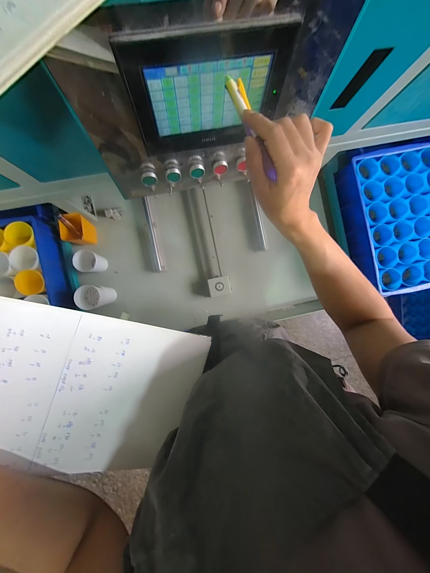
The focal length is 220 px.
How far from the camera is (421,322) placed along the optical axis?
127.1 cm

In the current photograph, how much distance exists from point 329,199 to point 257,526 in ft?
2.65

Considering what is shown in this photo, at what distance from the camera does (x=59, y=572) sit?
24.5 centimetres

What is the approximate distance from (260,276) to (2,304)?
2.130 feet

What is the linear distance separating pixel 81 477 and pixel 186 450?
154.2cm

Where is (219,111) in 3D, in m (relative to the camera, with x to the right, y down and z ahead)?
(0.006, -0.247, 0.310)

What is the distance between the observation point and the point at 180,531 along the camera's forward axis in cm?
17.2

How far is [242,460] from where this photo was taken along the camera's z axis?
0.19m

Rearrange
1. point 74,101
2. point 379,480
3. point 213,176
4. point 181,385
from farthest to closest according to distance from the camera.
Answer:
1. point 74,101
2. point 213,176
3. point 181,385
4. point 379,480

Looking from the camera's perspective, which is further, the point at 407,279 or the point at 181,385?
the point at 407,279

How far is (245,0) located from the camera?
0.28 metres

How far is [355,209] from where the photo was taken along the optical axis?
0.65 meters

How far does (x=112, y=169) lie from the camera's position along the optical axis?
27.85 inches

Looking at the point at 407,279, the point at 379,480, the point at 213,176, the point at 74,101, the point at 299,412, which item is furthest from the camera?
the point at 407,279

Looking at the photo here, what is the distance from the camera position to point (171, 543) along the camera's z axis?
169mm

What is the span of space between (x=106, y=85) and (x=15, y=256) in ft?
1.73

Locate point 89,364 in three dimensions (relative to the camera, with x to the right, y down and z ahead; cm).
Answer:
(-17.0, 10.6, 29.8)

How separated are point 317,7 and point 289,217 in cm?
21.1

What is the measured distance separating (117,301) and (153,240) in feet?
0.76

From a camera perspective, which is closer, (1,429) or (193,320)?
(1,429)

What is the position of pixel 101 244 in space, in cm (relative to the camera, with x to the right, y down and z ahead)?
(-37.4, -13.8, 72.5)

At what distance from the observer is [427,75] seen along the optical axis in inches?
15.23

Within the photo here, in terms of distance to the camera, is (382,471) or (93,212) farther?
(93,212)
